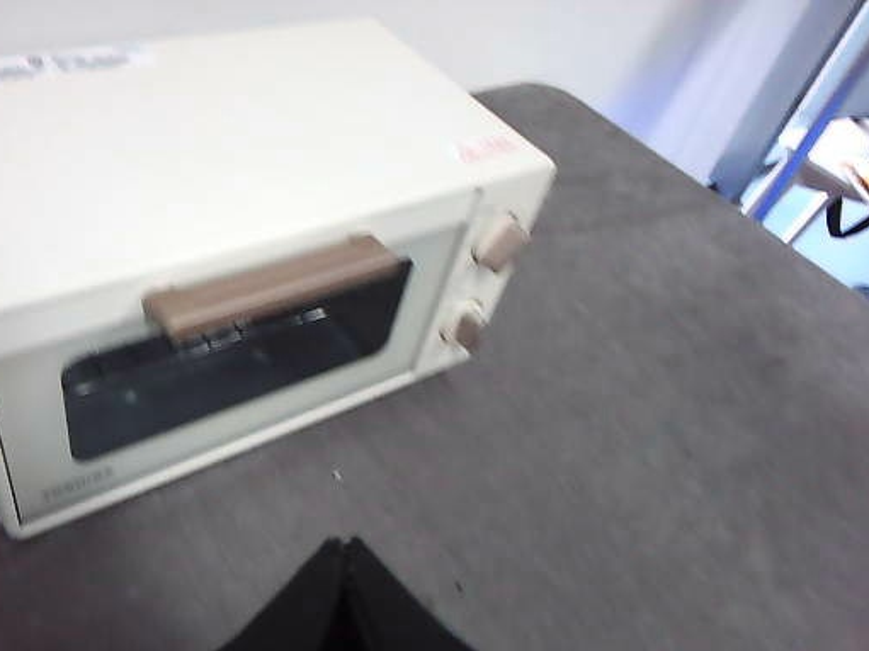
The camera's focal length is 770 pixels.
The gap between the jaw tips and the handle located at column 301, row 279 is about 282 mm.
